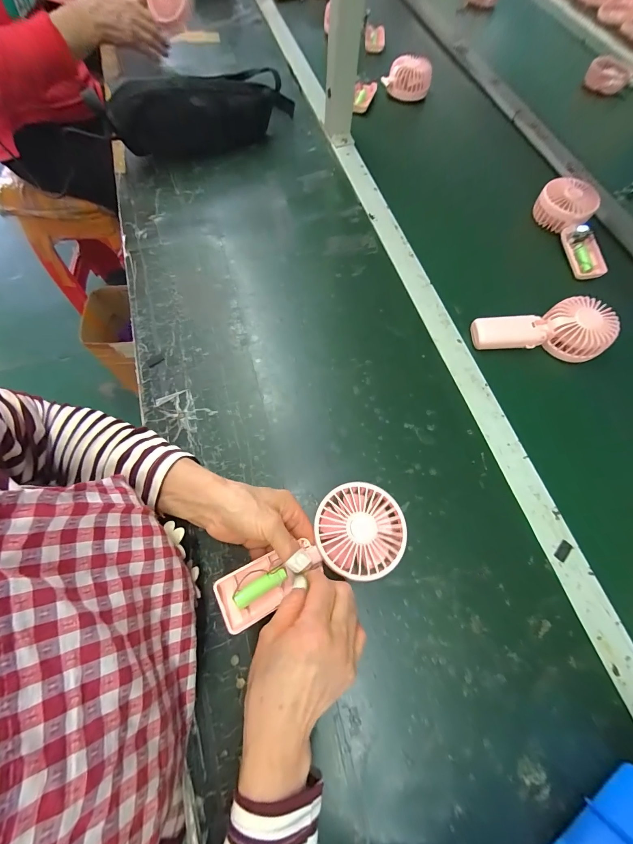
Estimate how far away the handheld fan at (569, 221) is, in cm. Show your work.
Edge pixels: (567, 176), (578, 280)
Actual span ~ 17.6 cm
Span in the image = sqrt((578 - 567)**2 + (280 - 176)**2) = 105 px
Focal length ~ 310 px
Distance = focal length * actual span / span in the image = 310 * 17.6 / 105 = 52.0 cm
